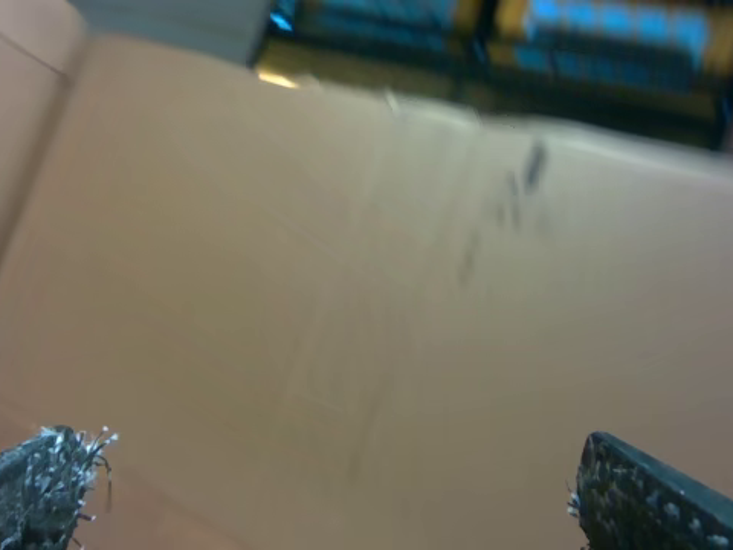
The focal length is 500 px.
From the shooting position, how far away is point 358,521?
735 mm

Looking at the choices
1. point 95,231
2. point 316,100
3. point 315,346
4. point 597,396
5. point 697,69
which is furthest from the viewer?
point 697,69

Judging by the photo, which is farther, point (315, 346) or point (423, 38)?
point (423, 38)

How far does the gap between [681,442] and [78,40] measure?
4.447ft

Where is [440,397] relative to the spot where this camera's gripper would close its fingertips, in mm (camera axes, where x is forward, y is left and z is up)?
(636, -112, -145)

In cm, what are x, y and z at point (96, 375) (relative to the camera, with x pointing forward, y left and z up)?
(88.5, 49.8, -18.5)

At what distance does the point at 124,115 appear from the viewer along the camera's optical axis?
95.9 cm

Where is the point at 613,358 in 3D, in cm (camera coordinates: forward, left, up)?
(68.3, -33.0, -11.2)

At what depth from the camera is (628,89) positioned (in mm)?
2856

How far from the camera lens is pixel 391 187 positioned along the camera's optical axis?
79.7 centimetres

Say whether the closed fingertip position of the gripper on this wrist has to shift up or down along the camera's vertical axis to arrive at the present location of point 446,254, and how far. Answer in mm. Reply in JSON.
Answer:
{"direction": "up", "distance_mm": 66}

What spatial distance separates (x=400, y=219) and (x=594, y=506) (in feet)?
2.32

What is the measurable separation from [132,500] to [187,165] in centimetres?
58.2

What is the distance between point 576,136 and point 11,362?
109.9cm

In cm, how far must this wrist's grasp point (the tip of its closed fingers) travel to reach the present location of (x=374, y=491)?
70.1

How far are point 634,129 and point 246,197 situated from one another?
2.66m

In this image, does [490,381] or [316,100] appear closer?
[490,381]

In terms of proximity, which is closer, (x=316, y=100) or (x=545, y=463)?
(x=545, y=463)

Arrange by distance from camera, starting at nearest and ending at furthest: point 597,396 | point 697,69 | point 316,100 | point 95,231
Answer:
point 597,396 → point 316,100 → point 95,231 → point 697,69

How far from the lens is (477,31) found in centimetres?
315.5

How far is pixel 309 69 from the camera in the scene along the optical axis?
136.01 inches

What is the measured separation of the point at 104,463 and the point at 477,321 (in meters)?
0.69

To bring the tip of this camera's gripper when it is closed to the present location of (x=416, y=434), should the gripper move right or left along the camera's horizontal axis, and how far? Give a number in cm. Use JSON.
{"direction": "right", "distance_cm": 7.7}

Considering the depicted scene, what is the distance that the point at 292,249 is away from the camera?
2.698 ft

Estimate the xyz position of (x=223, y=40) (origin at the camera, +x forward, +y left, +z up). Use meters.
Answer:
(3.582, 1.058, 1.733)

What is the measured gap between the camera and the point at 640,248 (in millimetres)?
694

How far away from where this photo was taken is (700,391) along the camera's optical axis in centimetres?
65.2
